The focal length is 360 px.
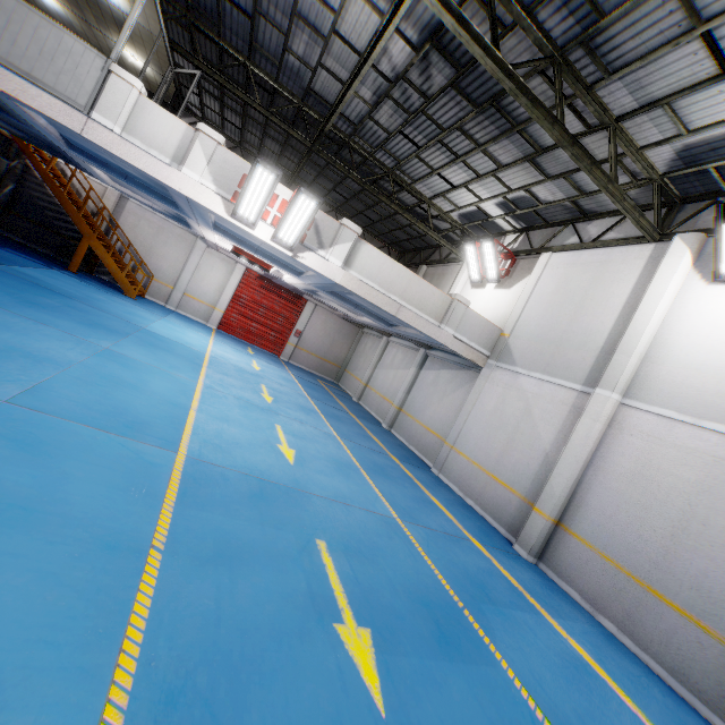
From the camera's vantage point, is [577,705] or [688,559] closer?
[577,705]

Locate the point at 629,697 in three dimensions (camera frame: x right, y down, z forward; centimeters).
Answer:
(347, 435, 471)

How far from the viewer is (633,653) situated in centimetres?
606

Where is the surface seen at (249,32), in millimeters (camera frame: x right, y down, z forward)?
(-3226, -9451, 10375)

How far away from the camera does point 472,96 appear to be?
346 inches

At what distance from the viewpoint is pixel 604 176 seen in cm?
776

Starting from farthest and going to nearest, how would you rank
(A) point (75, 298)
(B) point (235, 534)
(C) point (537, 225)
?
(C) point (537, 225) → (A) point (75, 298) → (B) point (235, 534)

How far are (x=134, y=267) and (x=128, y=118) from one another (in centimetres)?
1224

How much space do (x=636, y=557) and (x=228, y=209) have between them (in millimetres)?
10920

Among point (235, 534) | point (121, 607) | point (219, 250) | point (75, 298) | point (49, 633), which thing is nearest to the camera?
point (49, 633)

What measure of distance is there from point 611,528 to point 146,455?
8.25m

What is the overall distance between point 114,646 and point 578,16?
10090mm

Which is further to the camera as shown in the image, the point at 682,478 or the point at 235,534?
the point at 682,478

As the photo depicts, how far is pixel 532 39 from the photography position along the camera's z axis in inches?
263

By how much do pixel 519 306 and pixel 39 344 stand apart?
39.7ft

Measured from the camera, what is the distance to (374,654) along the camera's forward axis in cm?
334

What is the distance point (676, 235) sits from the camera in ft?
26.7

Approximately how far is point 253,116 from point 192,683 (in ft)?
59.1

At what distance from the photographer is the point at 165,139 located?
26.0 ft

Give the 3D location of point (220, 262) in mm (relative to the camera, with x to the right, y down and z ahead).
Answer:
(-7568, -5337, 19297)

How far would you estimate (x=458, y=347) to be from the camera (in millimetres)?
11406

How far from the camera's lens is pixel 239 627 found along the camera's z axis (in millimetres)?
2938

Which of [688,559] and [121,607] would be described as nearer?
[121,607]
